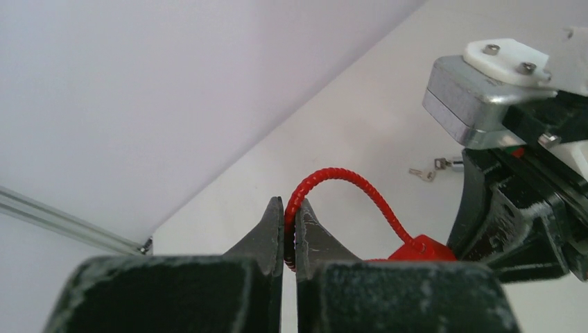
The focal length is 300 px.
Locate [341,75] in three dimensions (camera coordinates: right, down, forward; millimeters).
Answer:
(107, -218, 705)

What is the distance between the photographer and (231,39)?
58.5 centimetres

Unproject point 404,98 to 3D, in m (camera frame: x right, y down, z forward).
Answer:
(0.205, -0.129, 0.561)

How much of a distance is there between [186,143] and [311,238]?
634mm

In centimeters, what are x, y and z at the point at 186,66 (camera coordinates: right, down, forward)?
(-21.3, -19.5, 57.9)

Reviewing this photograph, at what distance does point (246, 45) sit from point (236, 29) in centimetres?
3.6

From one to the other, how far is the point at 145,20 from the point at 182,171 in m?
0.33

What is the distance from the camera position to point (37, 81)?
19.60 inches

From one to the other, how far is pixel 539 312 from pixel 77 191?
0.79 meters

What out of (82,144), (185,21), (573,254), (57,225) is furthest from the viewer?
(57,225)

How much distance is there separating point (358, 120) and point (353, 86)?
0.11m

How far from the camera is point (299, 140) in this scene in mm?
655

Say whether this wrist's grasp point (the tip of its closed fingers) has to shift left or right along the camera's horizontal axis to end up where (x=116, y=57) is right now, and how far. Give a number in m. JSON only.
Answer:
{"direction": "left", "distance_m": 0.315}

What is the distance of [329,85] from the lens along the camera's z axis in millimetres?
706

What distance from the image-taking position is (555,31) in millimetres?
471

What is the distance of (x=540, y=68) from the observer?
0.11m

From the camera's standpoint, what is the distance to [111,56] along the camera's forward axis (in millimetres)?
520

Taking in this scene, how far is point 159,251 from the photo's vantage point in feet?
2.30

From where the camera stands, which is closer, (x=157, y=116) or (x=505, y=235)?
(x=505, y=235)

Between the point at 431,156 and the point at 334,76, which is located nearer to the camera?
the point at 431,156

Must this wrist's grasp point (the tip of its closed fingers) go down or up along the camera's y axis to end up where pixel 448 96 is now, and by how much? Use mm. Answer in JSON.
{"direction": "up", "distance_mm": 48}

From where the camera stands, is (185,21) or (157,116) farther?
(157,116)

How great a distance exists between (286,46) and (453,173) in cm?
41.8

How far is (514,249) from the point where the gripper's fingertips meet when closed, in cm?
12.3

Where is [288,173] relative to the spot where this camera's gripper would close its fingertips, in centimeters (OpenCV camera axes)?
(-1.3, -0.4, 46.5)

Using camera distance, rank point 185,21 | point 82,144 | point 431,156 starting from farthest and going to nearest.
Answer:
point 82,144
point 185,21
point 431,156

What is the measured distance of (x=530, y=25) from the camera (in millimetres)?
503
